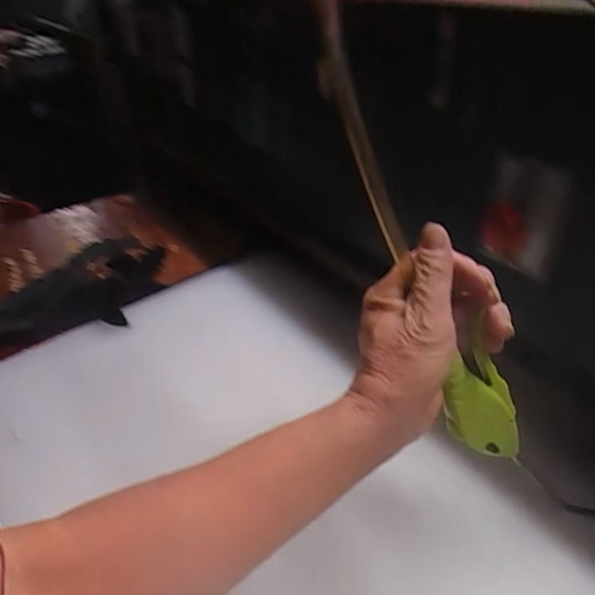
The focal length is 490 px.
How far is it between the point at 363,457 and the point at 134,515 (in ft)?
0.446

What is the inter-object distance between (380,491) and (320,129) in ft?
1.842

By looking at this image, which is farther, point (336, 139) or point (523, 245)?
point (336, 139)

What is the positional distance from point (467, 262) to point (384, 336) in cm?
7.0

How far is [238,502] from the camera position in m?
0.275

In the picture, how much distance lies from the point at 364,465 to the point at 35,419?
39.2cm

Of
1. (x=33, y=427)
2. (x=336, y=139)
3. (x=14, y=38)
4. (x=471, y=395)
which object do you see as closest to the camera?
(x=471, y=395)

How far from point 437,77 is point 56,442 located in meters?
0.511

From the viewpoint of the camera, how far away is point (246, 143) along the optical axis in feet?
2.870

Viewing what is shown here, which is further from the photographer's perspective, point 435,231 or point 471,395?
point 471,395

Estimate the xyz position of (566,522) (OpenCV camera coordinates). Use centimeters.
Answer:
(21.2, 17.8, 38.4)

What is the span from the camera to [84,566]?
0.262 m

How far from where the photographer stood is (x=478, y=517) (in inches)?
15.55

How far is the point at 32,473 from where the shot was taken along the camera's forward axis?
474mm

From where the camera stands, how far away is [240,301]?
2.177 feet

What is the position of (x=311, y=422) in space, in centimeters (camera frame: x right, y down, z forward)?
(0.8, 7.6, 29.6)

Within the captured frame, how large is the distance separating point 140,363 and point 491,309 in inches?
17.11

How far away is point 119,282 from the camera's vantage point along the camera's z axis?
74.9 cm

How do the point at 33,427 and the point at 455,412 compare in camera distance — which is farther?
the point at 33,427

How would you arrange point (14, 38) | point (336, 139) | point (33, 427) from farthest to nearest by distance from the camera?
point (14, 38), point (336, 139), point (33, 427)

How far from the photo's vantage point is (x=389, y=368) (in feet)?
0.952

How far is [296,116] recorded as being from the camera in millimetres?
743

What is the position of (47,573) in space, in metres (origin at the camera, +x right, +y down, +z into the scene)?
(-0.133, 0.146, 0.258)
